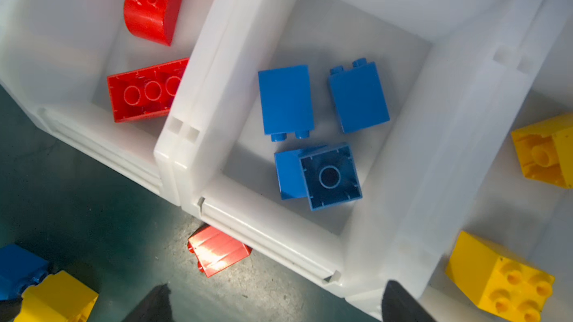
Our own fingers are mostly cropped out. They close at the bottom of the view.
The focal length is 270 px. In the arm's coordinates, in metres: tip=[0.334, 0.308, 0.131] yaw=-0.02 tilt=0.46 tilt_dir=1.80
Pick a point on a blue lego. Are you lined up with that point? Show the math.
Blue lego: at (356, 86)
Going straight down, the gripper lands at: (281, 229)
Error right in the picture ≈ 0.048 m
Error up in the picture ≈ 0.086 m
Picture right, in the arm's axes = (cos(yaw), sin(yaw)) = (cos(-0.02), sin(-0.02)) = (1.000, -0.020)
Picture up, in the arm's axes = (-sin(yaw), cos(yaw)) = (0.020, 1.000)
Move = error right * picture right + error up * picture up = 0.048 * (1.000, -0.020) + 0.086 * (0.020, 1.000) = (0.050, 0.085) m
New position = tip + move = (0.334, 0.308) + (0.050, 0.085) = (0.384, 0.393) m
Length of the move = sqrt(0.050^2 + 0.085^2) = 0.099 m
Lined up (within 0.02 m)? 0.099 >= 0.02, so no
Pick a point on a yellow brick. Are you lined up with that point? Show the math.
Yellow brick: at (58, 302)
Going straight down, the gripper lands at: (281, 229)
Error right in the picture ≈ -0.173 m
Error up in the picture ≈ -0.062 m
Picture right, in the arm's axes = (cos(yaw), sin(yaw)) = (cos(-0.02), sin(-0.02)) = (1.000, -0.020)
Picture up, in the arm's axes = (-sin(yaw), cos(yaw)) = (0.020, 1.000)
Move = error right * picture right + error up * picture up = -0.173 * (1.000, -0.020) + (-0.062) * (0.020, 1.000) = (-0.174, -0.059) m
New position = tip + move = (0.334, 0.308) + (-0.174, -0.059) = (0.160, 0.249) m
Length of the move = sqrt((-0.174)^2 + (-0.059)^2) = 0.184 m
Lined up (within 0.02 m)? 0.184 >= 0.02, so no
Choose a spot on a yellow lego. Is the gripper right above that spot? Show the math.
Yellow lego: at (510, 289)
Going straight down, the gripper lands at: (281, 229)
Error right in the picture ≈ 0.131 m
Error up in the picture ≈ -0.028 m
Picture right, in the arm's axes = (cos(yaw), sin(yaw)) = (cos(-0.02), sin(-0.02)) = (1.000, -0.020)
Picture up, in the arm's axes = (-sin(yaw), cos(yaw)) = (0.020, 1.000)
Move = error right * picture right + error up * picture up = 0.131 * (1.000, -0.020) + (-0.028) * (0.020, 1.000) = (0.130, -0.031) m
New position = tip + move = (0.334, 0.308) + (0.130, -0.031) = (0.464, 0.277) m
Length of the move = sqrt(0.130^2 + (-0.031)^2) = 0.134 m
Lined up (within 0.02 m)? 0.134 >= 0.02, so no
